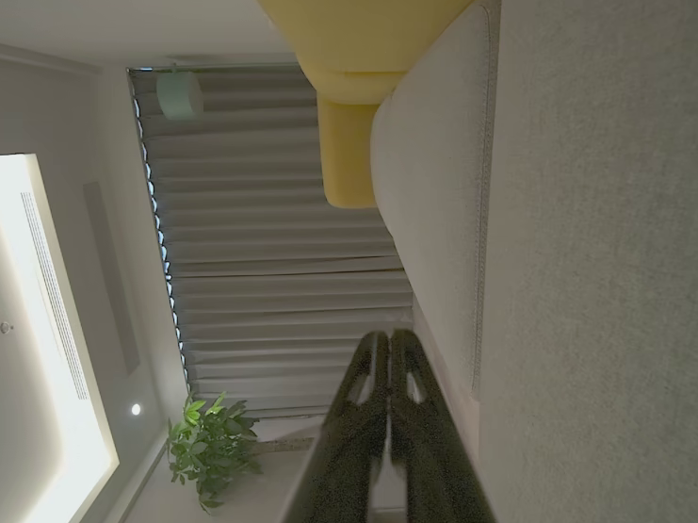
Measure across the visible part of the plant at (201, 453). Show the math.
Actual span ≈ 55.3 cm
Endpoints: (171, 456), (250, 449)
Span in pixels = √((250 - 171)² + (456 - 449)²) = 79 px
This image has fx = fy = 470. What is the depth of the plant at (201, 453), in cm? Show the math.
Depth = focal length × actual span / span in pixels = 470 × 55.3 / 79 = 329.0 cm
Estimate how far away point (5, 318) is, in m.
2.566
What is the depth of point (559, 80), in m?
0.240
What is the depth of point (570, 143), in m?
0.230
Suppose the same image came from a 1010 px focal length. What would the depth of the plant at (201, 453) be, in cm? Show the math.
Depth = focal length × actual span / span in pixels = 1010 × 55.3 / 79 = 707.0 cm
